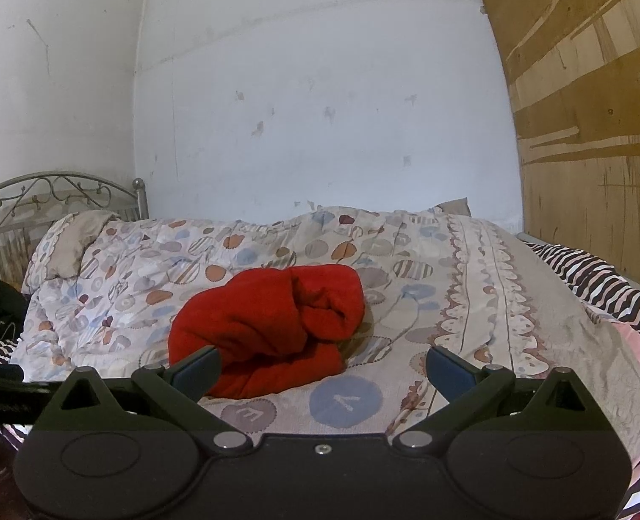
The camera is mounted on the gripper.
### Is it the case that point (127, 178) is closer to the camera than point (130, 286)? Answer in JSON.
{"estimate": false}

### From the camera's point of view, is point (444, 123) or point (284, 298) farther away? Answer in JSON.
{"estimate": "point (444, 123)"}

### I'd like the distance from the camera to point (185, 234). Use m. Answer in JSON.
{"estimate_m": 0.917}

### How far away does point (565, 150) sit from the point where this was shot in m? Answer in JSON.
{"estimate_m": 0.870}

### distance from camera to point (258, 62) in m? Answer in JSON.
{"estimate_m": 1.592}

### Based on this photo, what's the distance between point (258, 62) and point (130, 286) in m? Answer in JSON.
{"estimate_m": 1.554}

